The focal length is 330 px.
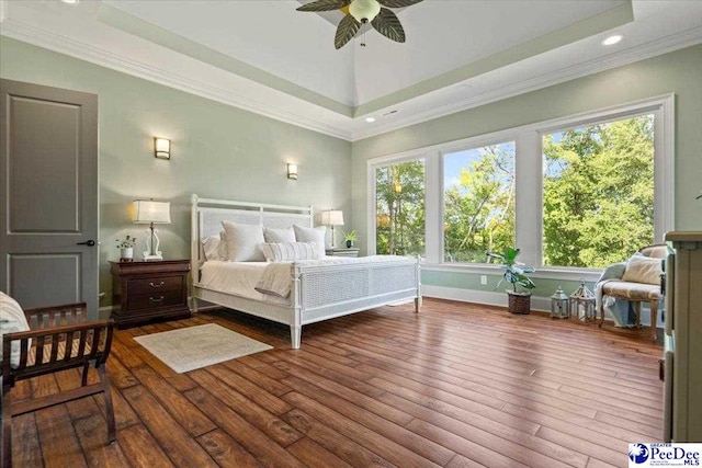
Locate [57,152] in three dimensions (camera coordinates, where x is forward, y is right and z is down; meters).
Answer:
(3.13, -2.80, -0.78)

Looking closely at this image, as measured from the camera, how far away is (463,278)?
16.7ft

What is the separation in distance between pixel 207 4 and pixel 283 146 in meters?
2.21

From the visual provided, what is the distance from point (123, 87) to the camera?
3.93 metres

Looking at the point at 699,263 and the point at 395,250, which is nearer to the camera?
the point at 699,263

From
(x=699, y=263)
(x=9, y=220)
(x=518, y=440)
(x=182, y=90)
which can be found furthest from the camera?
(x=182, y=90)

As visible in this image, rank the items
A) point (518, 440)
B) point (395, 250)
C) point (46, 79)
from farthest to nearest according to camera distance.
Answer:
1. point (395, 250)
2. point (46, 79)
3. point (518, 440)

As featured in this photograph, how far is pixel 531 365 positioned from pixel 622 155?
2997 mm

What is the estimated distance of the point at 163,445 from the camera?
1560mm

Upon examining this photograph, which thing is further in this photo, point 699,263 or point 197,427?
point 197,427

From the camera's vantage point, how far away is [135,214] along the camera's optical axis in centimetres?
372

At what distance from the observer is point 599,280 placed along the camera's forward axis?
3.66 m

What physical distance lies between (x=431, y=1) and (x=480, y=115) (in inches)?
66.6

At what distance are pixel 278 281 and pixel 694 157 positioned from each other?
439cm

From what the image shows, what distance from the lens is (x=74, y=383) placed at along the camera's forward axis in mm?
2250

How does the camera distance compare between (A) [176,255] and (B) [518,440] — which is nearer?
(B) [518,440]

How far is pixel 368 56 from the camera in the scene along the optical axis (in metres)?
5.08

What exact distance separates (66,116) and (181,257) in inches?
76.8

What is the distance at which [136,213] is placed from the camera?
3.70 meters

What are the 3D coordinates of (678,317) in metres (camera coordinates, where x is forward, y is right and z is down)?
(1.05, 1.05, 0.27)

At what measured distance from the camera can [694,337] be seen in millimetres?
1024

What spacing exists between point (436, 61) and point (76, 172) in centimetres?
446

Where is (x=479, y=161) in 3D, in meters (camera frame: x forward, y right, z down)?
(5.06, 1.99, -1.12)
